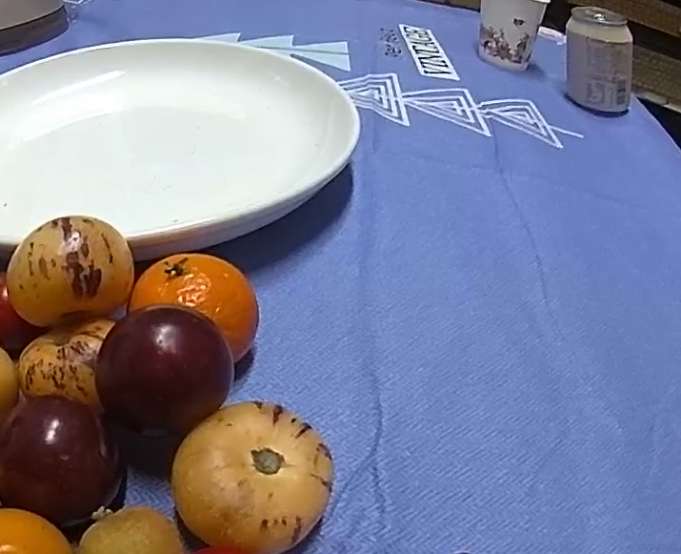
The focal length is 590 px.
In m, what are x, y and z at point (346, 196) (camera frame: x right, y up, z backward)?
(0.004, 0.043, -0.315)

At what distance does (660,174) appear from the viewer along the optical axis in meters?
0.421

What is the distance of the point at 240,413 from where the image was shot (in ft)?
0.520

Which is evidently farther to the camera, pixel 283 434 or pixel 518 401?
pixel 518 401

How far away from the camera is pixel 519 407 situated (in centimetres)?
21.5

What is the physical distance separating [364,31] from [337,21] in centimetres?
4.2

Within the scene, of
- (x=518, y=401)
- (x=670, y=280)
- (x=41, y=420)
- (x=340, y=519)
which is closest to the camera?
(x=41, y=420)

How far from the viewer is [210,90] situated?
386mm

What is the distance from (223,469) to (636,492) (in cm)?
15.6

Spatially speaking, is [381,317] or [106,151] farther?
[106,151]

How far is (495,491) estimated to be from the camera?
184 mm

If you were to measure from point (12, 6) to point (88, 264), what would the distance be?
491mm

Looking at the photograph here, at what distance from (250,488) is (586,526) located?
0.395 ft

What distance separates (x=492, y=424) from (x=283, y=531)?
0.098 meters

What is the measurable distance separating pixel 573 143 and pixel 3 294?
0.408 m

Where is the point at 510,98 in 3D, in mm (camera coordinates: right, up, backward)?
(153, 158, -483)

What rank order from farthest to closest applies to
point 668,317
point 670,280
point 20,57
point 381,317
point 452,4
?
point 452,4
point 20,57
point 670,280
point 668,317
point 381,317

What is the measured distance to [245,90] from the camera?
0.383 m

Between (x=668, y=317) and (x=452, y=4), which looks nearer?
(x=668, y=317)

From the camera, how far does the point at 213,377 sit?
6.16 inches

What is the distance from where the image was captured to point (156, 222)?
26.7 centimetres

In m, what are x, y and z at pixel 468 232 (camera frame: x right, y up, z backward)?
(0.068, 0.025, -0.304)

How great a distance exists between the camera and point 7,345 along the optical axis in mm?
195
